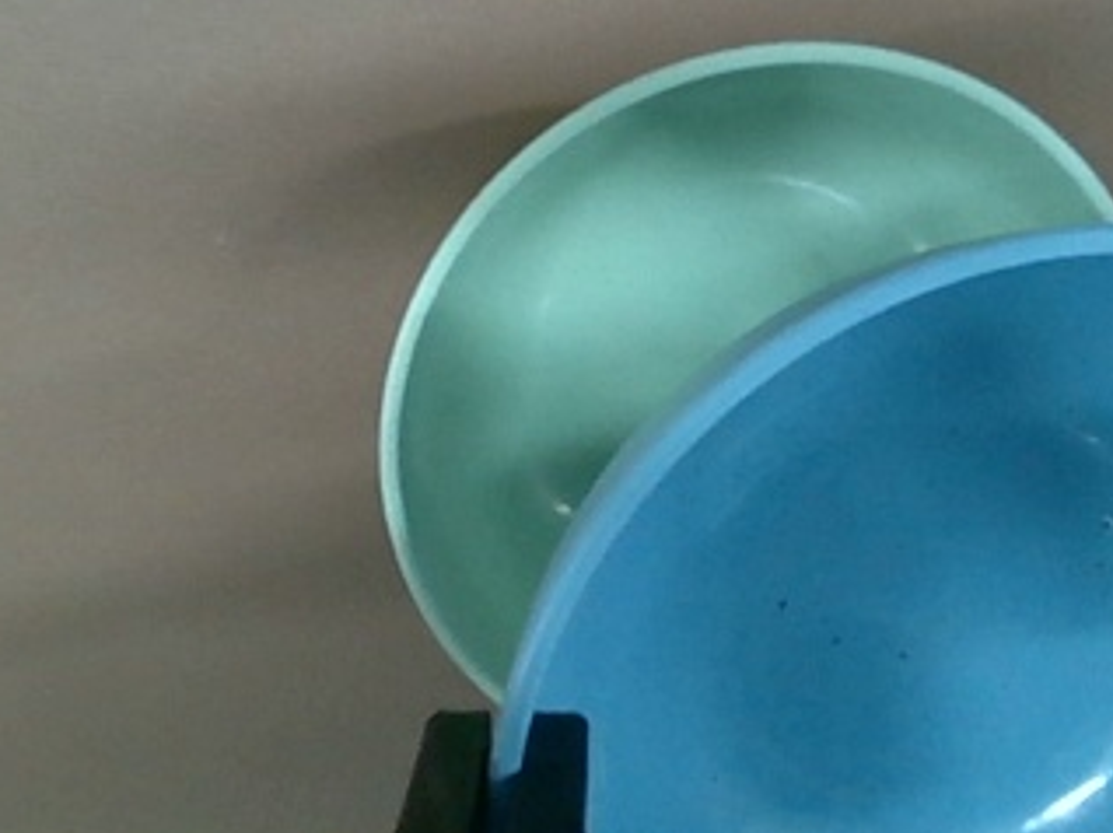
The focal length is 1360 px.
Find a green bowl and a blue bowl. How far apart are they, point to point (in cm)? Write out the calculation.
Green bowl: at (743, 180), depth ≈ 25.0 cm
Blue bowl: at (1104, 603), depth ≈ 18.4 cm
Difference in the image plane ≈ 7.5 cm
Depth difference = 25.0 - 18.4 = 6.6 cm
Total distance = √(difference in the image plane² + depth difference²) = √(7.5² + 6.6²) = 10.0 cm
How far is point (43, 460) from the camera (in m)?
0.264
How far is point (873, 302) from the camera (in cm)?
14.0
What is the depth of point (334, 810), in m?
0.295
